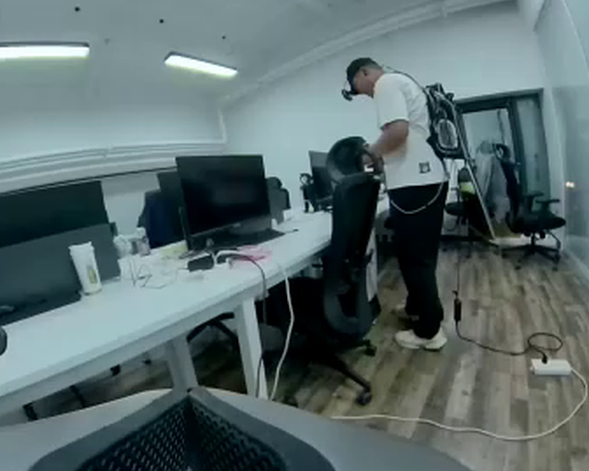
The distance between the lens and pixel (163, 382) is 51.9 in.
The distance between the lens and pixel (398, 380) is 51.6 in.
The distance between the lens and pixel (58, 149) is 92.6 in.
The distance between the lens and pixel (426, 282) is 59.7 in.
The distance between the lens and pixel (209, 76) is 162.7 in.
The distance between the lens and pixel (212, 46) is 135.9 in.
